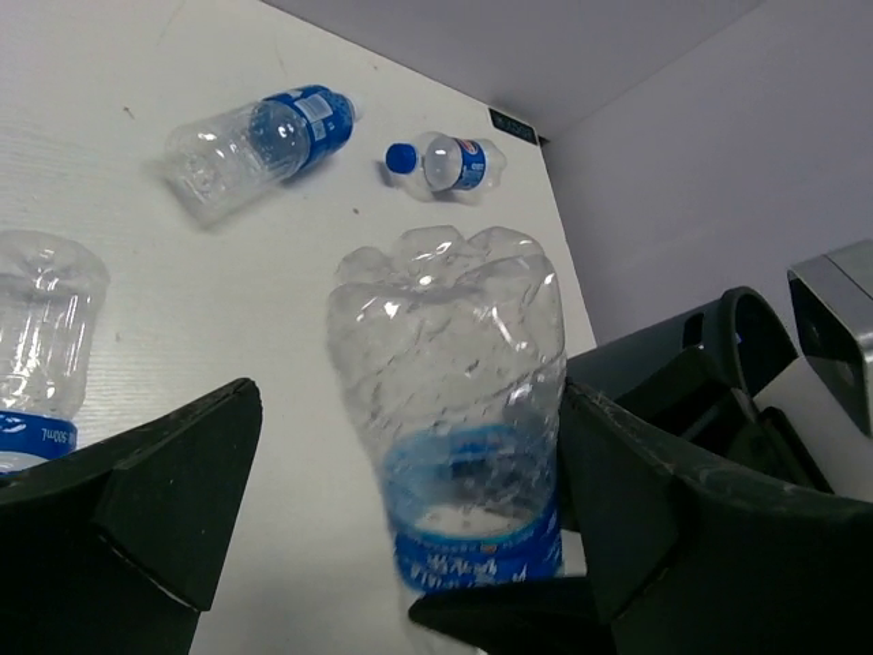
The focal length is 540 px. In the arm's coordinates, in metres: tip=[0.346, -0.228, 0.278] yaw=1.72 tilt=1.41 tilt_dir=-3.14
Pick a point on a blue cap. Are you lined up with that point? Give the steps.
Blue cap: pixel (401, 157)
Where the gripper would land, going straight down: (128, 502)
Gap right in the image ≈ 0.160 m
Gap up in the image ≈ 0.350 m
Image right, in the arm's axes = (cos(yaw), sin(yaw)) = (cos(1.72), sin(1.72)) = (-0.149, 0.989)
Image up, in the arm's axes = (-sin(yaw), cos(yaw)) = (-0.989, -0.149)
Move = gap right × image right + gap up × image up = 0.160 × (-0.149, 0.989) + 0.350 × (-0.989, -0.149) = (-0.370, 0.106) m
New position = tip + move = (0.346, -0.228) + (-0.370, 0.106) = (-0.024, -0.122) m
Distance to move = √((-0.370)² + 0.106²) = 0.385 m
Lined up (within 0.02 m)? 0.385 ≥ 0.02, so no
